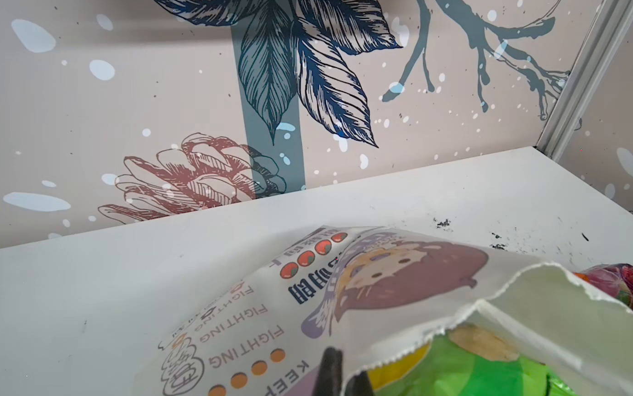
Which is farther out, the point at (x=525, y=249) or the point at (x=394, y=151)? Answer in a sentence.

The point at (x=394, y=151) is further away.

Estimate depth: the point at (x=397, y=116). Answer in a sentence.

It's 53.2 cm away.

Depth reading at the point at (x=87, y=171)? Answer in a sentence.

The camera is 43.7 cm from the point at (x=87, y=171).

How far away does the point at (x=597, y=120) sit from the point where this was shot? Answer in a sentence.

I'd say 57.0 cm.

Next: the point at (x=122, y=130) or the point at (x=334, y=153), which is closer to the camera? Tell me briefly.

the point at (x=122, y=130)

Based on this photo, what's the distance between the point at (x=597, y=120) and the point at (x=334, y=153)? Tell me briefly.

Roughly 53.7 cm in a straight line.

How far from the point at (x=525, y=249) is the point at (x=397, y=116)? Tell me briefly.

roughly 28.3 cm

